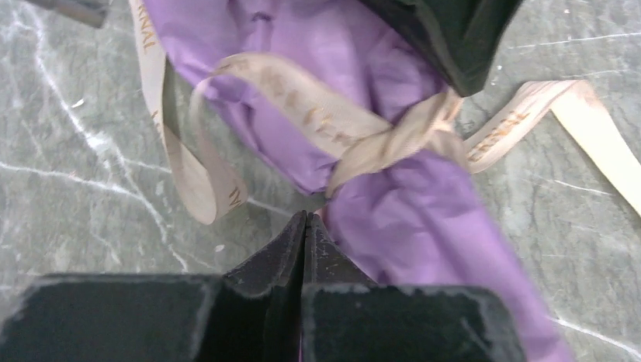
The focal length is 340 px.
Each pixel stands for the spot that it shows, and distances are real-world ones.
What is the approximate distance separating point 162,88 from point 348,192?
0.151 m

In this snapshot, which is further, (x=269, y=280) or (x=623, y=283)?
(x=623, y=283)

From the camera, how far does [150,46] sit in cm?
22.5

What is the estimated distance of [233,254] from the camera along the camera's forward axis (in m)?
0.201

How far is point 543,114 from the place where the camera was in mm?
190

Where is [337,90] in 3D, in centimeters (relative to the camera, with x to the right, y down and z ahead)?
(0.8, -3.9, 14.6)

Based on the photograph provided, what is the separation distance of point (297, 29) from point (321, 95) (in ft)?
0.115

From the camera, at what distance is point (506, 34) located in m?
0.208

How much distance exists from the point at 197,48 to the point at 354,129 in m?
0.107

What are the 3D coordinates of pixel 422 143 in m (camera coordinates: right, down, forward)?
(0.045, -0.017, 0.146)

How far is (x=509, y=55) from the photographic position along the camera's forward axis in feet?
0.675

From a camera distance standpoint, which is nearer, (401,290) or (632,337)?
(401,290)

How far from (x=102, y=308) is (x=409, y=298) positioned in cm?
3.0

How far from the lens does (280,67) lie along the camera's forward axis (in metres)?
0.143

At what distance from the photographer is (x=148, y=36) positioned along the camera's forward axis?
0.744 feet

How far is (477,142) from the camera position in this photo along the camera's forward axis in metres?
0.197

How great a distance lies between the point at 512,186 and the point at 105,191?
0.251 m

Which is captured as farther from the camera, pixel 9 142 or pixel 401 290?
pixel 9 142

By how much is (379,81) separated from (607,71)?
15.4cm

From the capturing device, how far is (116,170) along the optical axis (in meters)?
0.215

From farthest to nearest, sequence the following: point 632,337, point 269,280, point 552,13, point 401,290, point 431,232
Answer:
point 552,13 → point 632,337 → point 431,232 → point 269,280 → point 401,290

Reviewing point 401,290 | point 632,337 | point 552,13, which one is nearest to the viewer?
point 401,290

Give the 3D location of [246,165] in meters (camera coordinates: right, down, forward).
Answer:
(-0.046, -0.010, 0.208)
